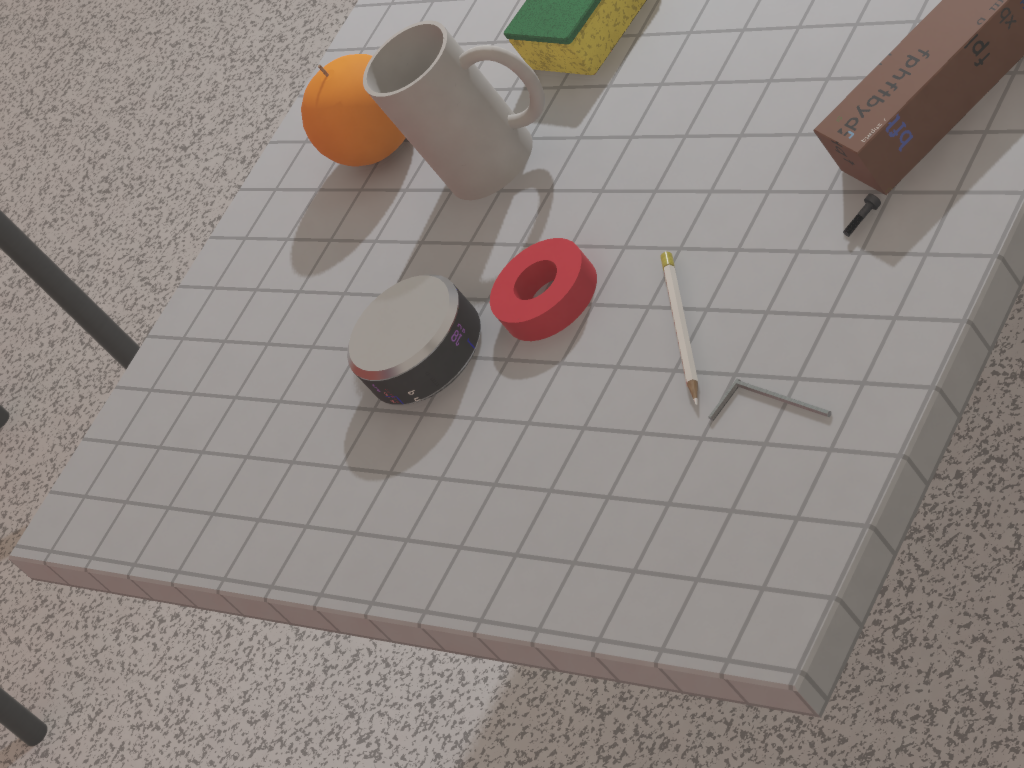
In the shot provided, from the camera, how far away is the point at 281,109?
3226 millimetres

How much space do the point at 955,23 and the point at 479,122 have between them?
342 mm

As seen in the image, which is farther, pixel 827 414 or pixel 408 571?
pixel 408 571

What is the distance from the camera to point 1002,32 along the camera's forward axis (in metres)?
1.551

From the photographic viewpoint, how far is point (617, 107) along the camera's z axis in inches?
69.35

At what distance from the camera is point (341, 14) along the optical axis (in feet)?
10.789

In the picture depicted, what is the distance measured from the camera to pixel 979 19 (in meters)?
1.547

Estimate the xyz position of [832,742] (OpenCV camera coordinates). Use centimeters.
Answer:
(25.8, 28.8, 213.3)

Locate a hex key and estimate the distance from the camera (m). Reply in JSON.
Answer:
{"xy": [765, 393], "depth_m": 1.504}

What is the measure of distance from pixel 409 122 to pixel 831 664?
0.533 metres

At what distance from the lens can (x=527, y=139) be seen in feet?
5.855

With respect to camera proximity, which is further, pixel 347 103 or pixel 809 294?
pixel 347 103

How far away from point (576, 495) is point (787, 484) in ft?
0.477

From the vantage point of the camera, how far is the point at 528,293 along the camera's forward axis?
1.681 m

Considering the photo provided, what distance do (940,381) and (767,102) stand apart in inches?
11.95

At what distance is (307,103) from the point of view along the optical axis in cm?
184.9

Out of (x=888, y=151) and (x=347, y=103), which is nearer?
(x=888, y=151)

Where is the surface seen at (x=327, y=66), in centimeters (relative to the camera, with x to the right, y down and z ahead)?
(-12.9, -22.2, 185.7)
